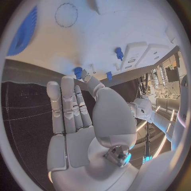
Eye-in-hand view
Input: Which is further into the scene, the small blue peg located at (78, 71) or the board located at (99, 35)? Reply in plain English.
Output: The small blue peg is further.
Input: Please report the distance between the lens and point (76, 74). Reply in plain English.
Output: Maybe 0.121 metres.
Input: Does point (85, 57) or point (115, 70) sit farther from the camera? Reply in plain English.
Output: That would be point (115, 70).
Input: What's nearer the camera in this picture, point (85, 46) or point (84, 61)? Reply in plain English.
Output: The nearer one is point (85, 46).
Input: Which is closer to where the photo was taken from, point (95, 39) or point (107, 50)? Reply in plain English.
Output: Point (95, 39).
